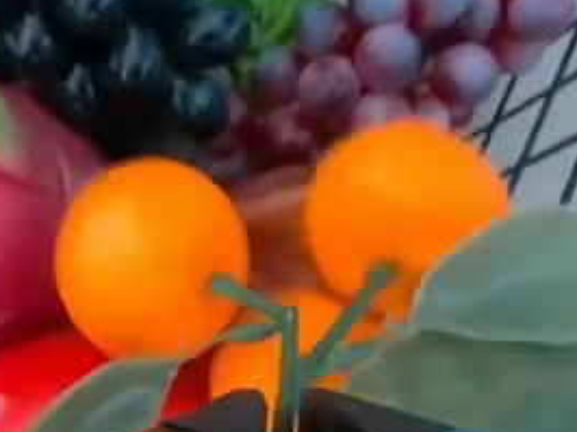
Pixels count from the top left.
- If the picture loses rows of pixels from its top, does the green leaf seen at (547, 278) outlast the red fruit seen at (389, 48)?
= yes
- If you set aside whichever of the red fruit seen at (389, 48) and the green leaf is farther from the camera, is the green leaf what remains?
= yes
- Compared with panning left, does panning the camera right carry less or more chance of the red fruit seen at (389, 48) blocking the middle of the view?
= more
- Pulled directly away from the camera, would the green leaf lead the way ahead of the red fruit seen at (389, 48)?
= no
